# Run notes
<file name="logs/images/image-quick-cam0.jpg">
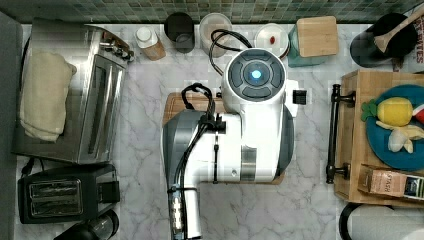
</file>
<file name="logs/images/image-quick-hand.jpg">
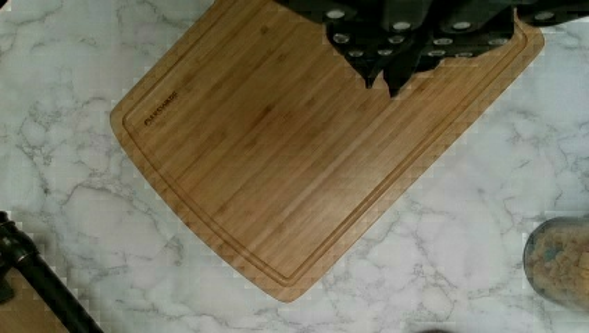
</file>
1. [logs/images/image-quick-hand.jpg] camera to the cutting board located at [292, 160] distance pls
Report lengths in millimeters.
478 mm or so.
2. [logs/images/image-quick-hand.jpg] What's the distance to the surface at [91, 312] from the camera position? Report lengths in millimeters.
Looks like 495 mm.
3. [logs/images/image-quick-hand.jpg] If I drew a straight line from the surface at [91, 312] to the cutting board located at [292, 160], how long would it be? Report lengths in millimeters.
Just about 292 mm.
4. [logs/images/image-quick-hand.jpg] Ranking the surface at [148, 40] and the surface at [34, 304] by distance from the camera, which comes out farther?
It's the surface at [148, 40].
